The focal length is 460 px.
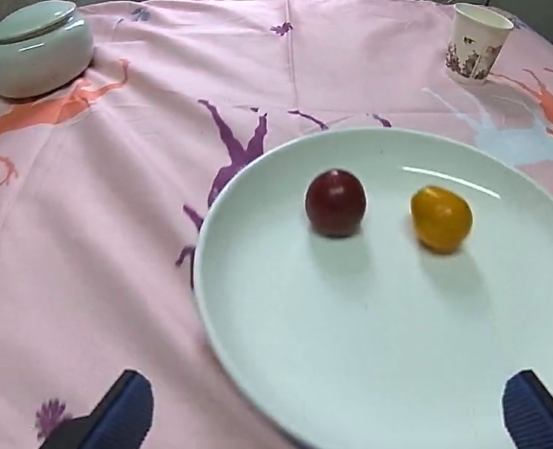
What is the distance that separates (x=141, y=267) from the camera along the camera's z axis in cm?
28.3

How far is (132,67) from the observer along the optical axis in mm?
475

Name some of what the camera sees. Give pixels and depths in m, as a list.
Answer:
- lidded pale bowl (39, 48): 0.424 m
- white plate (401, 369): 0.229 m
- paper cup (479, 43): 0.440 m
- orange-yellow fruit (442, 218): 0.274 m
- dark red fruit (336, 204): 0.280 m

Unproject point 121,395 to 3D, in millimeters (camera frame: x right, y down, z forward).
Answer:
(-37, 40, 98)

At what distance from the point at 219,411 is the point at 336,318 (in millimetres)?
85

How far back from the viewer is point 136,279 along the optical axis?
0.900 feet

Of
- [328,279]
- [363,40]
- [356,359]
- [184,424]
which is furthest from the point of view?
[363,40]

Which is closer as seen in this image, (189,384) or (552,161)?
(189,384)

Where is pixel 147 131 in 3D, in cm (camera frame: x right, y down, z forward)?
(-11.8, -8.5, 39.8)

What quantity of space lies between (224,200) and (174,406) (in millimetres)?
126

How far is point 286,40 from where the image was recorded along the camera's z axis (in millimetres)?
533

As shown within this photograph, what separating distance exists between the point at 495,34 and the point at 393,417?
418 millimetres

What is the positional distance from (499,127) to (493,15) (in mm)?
162

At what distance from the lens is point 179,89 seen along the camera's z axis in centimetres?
43.6

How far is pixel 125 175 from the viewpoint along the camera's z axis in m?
0.34

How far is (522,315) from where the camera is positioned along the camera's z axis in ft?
0.82

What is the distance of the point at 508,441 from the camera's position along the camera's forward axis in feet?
0.62

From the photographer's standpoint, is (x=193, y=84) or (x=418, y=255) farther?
(x=193, y=84)
